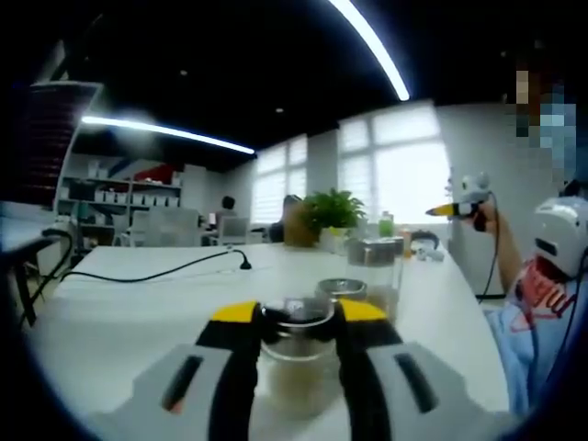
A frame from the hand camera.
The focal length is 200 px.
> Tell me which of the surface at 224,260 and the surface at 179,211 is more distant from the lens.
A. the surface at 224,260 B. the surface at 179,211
B
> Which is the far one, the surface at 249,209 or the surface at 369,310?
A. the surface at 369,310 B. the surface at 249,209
B
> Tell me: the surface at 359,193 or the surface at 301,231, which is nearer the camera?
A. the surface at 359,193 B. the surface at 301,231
B
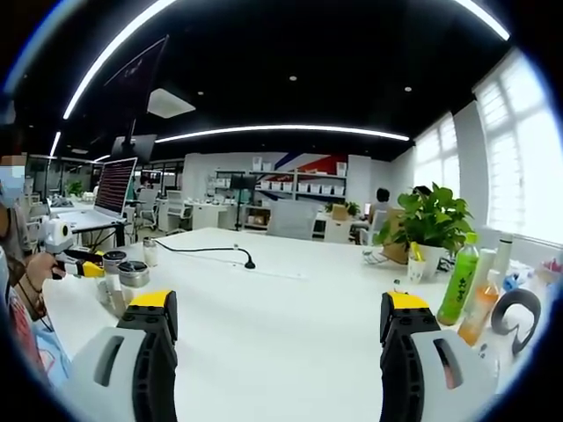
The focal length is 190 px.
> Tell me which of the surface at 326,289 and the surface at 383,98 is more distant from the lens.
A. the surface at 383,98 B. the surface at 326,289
A
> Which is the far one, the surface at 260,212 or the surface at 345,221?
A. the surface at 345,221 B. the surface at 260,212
B
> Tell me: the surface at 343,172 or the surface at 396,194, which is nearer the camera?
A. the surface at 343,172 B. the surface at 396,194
B
